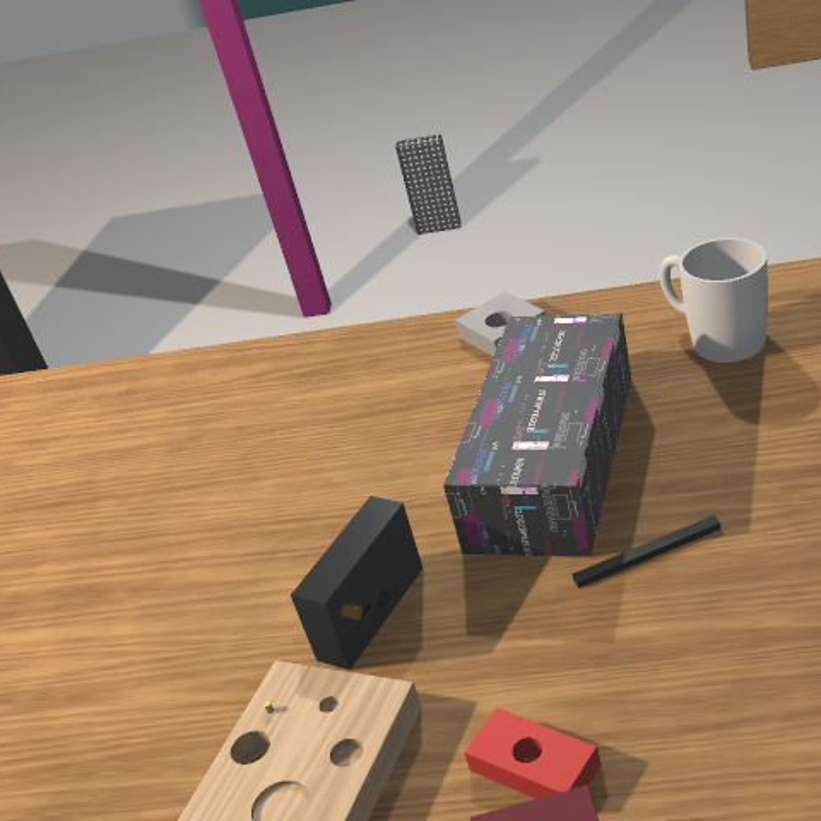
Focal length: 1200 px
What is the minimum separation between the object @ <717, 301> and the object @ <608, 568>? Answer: Roughly 208 mm.
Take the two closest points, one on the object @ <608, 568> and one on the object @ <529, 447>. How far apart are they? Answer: Roughly 15 mm.
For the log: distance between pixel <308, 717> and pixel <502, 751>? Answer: Roughly 136 mm.
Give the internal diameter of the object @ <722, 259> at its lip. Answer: Roughly 70 mm.
